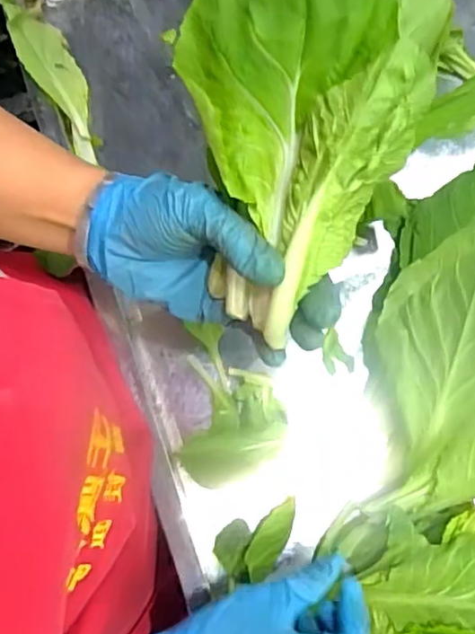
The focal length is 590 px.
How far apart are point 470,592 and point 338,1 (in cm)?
33.3

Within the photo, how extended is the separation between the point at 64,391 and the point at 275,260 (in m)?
0.107

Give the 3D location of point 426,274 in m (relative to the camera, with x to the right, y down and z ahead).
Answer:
(0.134, -0.030, 0.404)

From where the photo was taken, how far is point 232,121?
0.877 feet

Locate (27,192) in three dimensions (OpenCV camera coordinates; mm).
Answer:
(-109, -66, 330)

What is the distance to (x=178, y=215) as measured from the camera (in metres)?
0.288

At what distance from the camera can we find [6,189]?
332 millimetres

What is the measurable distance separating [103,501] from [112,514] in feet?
0.043

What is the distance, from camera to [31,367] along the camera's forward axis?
24.5 centimetres

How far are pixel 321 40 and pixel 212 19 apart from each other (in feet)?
0.163

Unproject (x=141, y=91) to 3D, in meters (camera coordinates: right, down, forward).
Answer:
(-0.079, -0.194, 0.522)

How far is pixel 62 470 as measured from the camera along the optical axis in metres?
0.250

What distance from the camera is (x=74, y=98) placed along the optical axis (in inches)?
20.18

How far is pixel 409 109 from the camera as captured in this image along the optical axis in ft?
0.829

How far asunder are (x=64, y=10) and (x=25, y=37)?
2.52 inches

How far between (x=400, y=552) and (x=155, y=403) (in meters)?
0.207

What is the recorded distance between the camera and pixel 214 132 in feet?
0.887

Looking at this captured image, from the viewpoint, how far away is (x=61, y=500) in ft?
0.815
